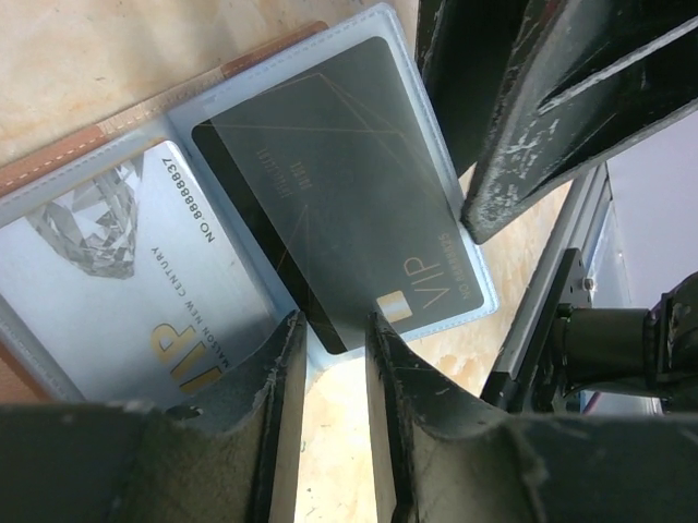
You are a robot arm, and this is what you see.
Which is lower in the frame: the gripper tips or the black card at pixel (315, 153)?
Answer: The gripper tips.
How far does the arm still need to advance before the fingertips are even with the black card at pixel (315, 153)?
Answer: 0.022 m.
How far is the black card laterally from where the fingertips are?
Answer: Left by 0.005 m.
